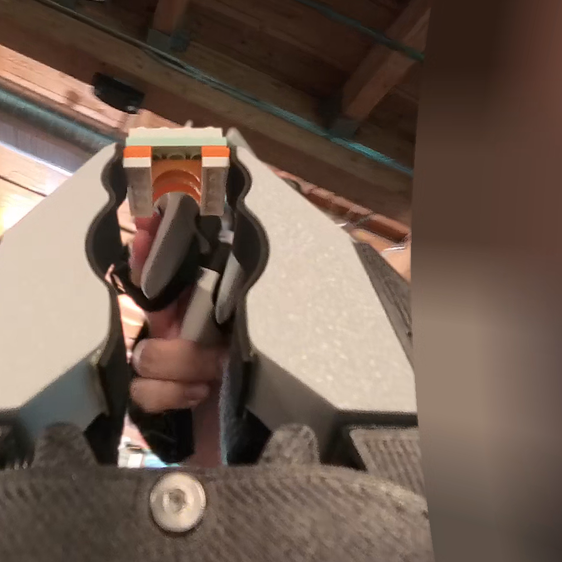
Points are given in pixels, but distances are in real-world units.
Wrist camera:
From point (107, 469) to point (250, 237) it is 0.06 meters.
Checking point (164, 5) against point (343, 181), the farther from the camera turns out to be point (343, 181).
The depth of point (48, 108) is 2.36 meters.
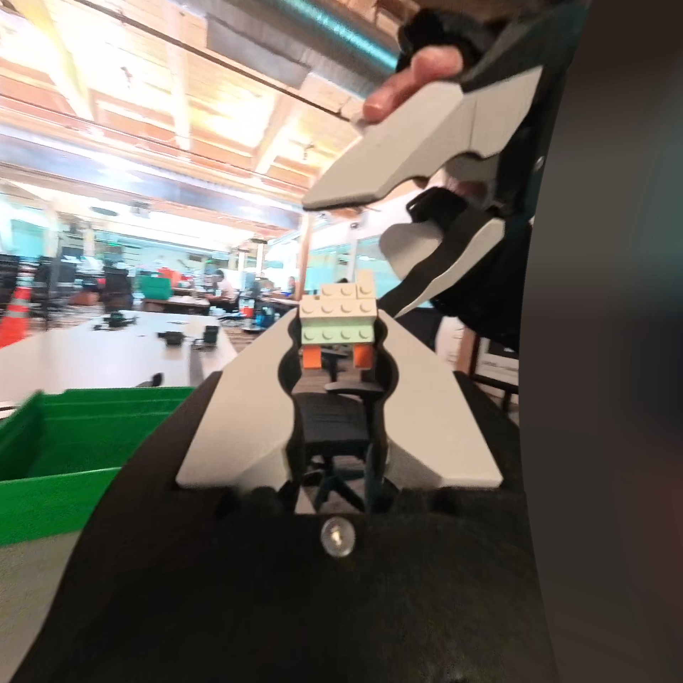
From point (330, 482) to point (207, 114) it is 5.47 meters.
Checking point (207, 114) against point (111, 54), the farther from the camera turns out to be point (207, 114).
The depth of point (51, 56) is 2.99 meters.
